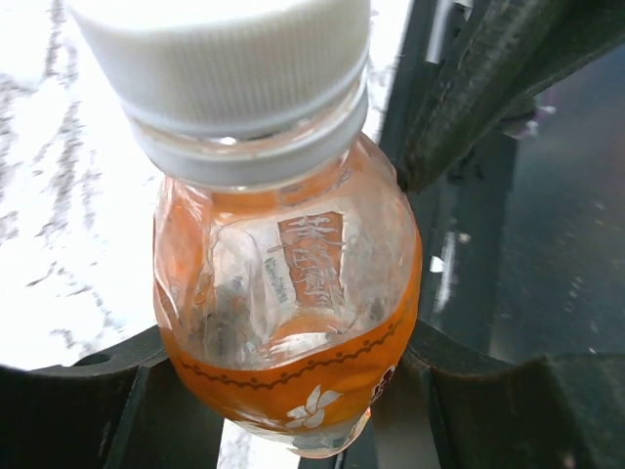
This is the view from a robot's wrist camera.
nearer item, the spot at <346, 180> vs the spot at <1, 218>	The spot at <346, 180>
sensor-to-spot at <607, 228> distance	44.7 cm
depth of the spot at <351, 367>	6.8 cm
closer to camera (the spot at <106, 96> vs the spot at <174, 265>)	The spot at <174, 265>
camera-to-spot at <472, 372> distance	6.4 cm
